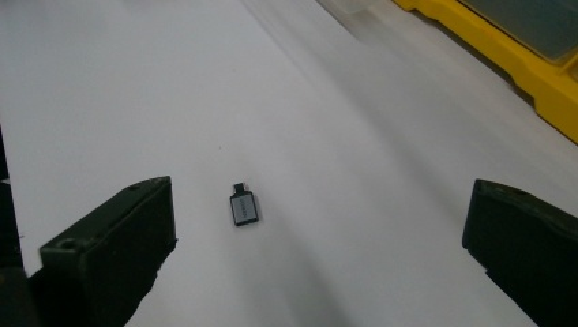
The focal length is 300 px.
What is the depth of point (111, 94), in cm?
23.4
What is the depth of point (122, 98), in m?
0.232
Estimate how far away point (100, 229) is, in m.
0.060
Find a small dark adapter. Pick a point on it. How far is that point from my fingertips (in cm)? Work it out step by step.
Where the fingertips would meet: at (312, 180), depth ≈ 11.2 cm
Small dark adapter: at (243, 207), depth ≈ 18.1 cm
Ahead = object depth − fingertip depth = 18.1 − 11.2 = 6.9 cm
Right of the fingertips ≈ -3.6 cm
Down from the fingertips ≈ 2.1 cm
Distance = √(ahead² + right² + down²) = √(6.9² + (-3.6)² + 2.1²) = 8.1 cm
